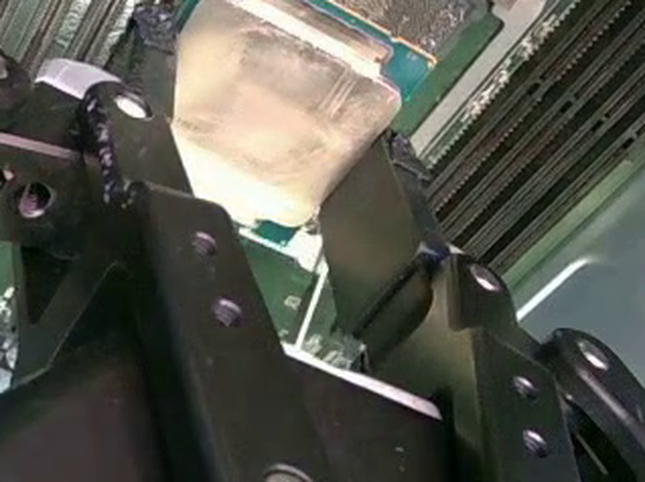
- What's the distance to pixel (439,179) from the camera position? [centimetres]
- The depth is 20.9cm.
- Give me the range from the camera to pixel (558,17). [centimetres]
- It's 18.5cm away.
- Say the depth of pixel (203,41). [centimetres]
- I'd say 13.5cm.
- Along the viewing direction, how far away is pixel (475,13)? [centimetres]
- It's roughly 17.7cm from the lens.
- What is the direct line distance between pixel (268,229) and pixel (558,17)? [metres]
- Straight line: 0.082m.
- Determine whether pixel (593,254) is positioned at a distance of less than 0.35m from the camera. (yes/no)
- Yes
